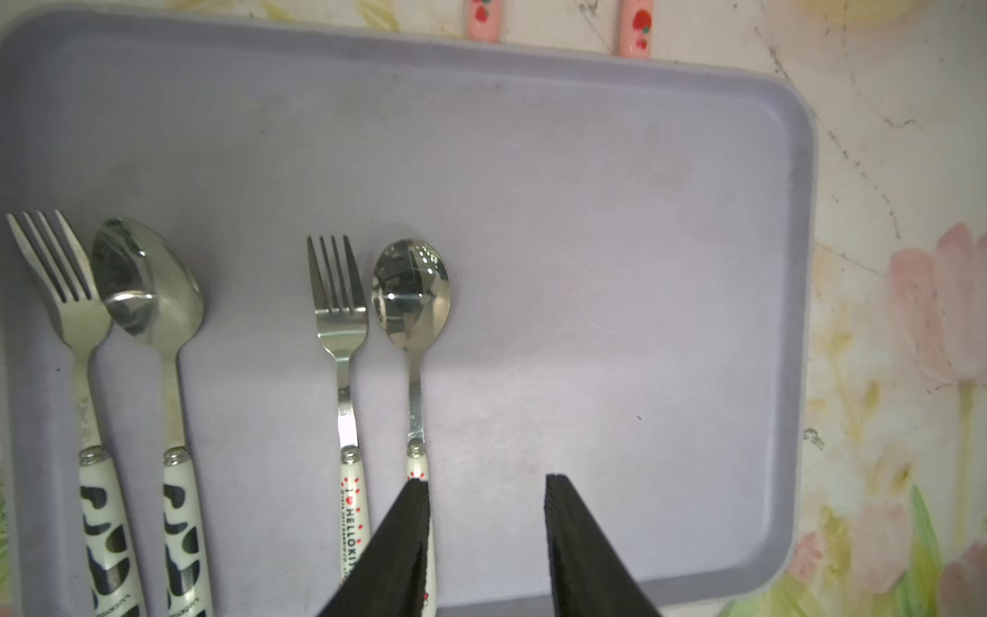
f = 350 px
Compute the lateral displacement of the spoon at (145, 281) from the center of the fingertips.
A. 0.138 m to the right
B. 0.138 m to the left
B
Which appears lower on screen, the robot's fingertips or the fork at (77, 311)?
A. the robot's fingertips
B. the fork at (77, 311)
A
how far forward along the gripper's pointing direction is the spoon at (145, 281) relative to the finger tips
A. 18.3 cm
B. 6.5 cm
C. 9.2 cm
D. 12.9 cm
B
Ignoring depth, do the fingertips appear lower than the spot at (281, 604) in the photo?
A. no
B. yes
A
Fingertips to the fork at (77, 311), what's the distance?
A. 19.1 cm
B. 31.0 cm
A
